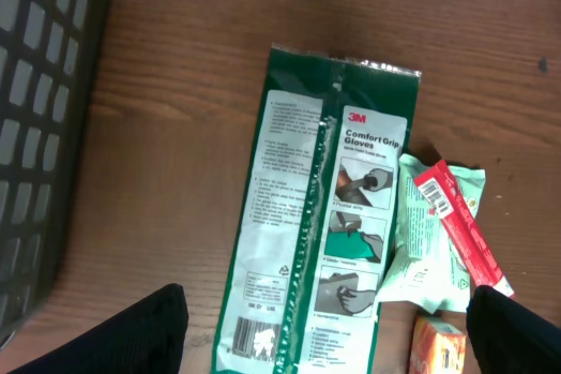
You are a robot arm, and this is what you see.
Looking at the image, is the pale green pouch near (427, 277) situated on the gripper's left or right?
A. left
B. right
B
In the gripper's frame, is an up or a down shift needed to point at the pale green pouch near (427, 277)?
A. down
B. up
A
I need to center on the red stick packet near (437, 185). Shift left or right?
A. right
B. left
A
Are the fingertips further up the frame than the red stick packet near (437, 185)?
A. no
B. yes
A
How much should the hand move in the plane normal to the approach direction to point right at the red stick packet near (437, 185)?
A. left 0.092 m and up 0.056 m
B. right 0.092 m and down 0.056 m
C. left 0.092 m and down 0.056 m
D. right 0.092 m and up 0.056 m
B
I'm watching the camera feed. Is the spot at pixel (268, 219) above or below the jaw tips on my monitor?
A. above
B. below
A
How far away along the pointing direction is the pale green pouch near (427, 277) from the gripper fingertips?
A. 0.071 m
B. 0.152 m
B
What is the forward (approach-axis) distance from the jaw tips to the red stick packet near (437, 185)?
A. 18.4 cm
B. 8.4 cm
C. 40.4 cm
A
